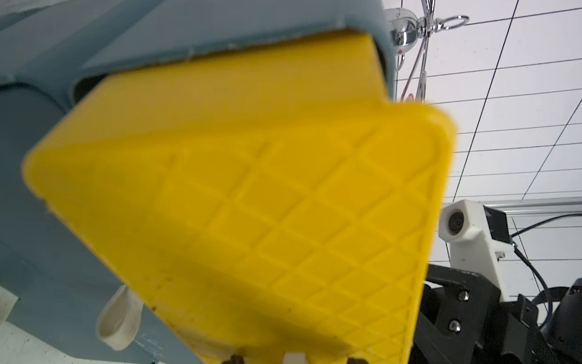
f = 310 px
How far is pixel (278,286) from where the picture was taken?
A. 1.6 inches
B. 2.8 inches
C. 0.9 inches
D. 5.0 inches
B
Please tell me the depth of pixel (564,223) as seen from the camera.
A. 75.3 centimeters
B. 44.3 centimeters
A
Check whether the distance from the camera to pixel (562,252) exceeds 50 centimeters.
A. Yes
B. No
A
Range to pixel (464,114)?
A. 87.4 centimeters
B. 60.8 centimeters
B
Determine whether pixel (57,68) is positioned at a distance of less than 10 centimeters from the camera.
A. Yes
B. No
A
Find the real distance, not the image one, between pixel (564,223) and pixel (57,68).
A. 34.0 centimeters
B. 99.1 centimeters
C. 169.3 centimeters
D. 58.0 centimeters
B
